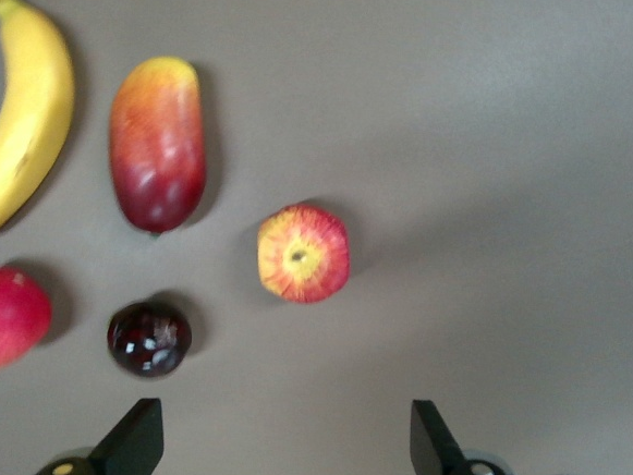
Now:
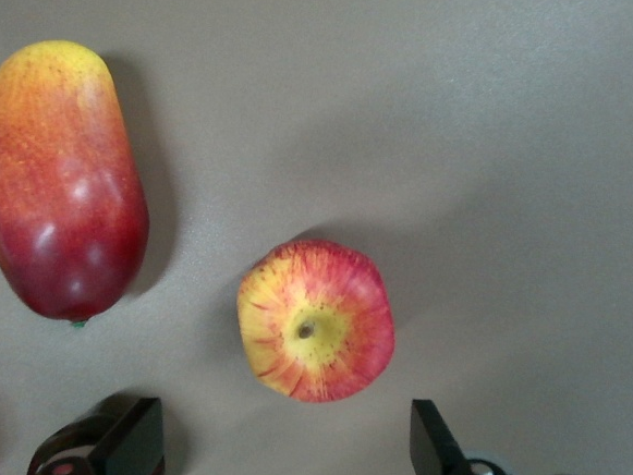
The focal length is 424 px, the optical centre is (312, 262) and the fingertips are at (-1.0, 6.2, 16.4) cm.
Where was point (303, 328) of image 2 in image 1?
[295, 255]
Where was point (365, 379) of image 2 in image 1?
[327, 291]
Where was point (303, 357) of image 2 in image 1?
[292, 272]
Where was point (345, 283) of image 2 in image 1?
[324, 232]
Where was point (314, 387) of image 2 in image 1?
[296, 291]
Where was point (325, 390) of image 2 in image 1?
[303, 295]
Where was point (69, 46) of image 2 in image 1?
[177, 62]
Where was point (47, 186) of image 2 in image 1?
[154, 148]
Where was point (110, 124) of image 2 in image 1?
[193, 115]
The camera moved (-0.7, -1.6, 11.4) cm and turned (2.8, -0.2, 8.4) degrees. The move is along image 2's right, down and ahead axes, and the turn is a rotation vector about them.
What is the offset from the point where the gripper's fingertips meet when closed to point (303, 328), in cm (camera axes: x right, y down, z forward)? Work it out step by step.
Same point in image 1: (295, 255)
Lens distortion: small
With the camera's turn undone = (295, 255) rotated by (-2.8, 0.2, -8.4) degrees = (297, 278)
Parallax in y = 278 − 328 = -50 px
Pixels from centre = 278 − 262 = 16 px
Depth = (focal length × move down − pixels from centre × move ahead) ÷ parallax = (424 × (-1.6) − 16 × 11.4) ÷ (-50) = (-678.4 − 182.4) ÷ (-50) = -860.8 ÷ (-50) = 17.2 cm
Right of the camera = (x − centre x) × depth ÷ focal length = (303 − 312) × 17.2 ÷ 424 = -0.4 cm
Down from the camera = (y − centre y) × depth ÷ focal length = (328 − 262) × 17.2 ÷ 424 = 2.7 cm
Offset = (right, down, depth) − fingertips = (-0.4, 2.7, 17.2) − (-1.0, 6.2, 16.4) = (0.6, -3.5, 0.8) cm
Between the fingers? no
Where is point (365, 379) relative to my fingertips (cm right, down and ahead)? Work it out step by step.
Same point in image 1: (327, 291)
Lens distortion: small
With the camera's turn undone = (327, 291) rotated by (-2.8, 0.2, -8.4) degrees = (334, 309)
Parallax in y = 309 − 379 = -70 px
Pixels from centre = 309 − 262 = 47 px
Depth = (focal length × move down − pixels from centre × move ahead) ÷ parallax = (424 × (-1.6) − 47 × 11.4) ÷ (-70) = (-678.4 − 535.8) ÷ (-70) = -1214.2 ÷ (-70) = 17.3 cm
Right of the camera = (x − centre x) × depth ÷ focal length = (365 − 312) × 17.3 ÷ 424 = 2.2 cm
Down from the camera = (y − centre y) × depth ÷ focal length = (379 − 262) × 17.3 ÷ 424 = 4.8 cm
Offset = (right, down, depth) − fingertips = (2.2, 4.8, 17.3) − (-1.0, 6.2, 16.4) = (3.2, -1.4, 0.9) cm
Between the fingers? maybe
